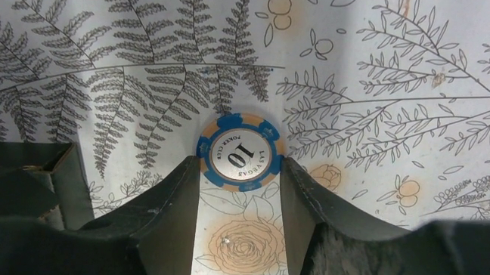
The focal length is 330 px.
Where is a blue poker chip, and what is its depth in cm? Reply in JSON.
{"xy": [240, 146], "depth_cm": 14.7}
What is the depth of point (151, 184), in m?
0.158
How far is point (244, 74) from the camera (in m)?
0.135
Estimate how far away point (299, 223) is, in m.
0.091
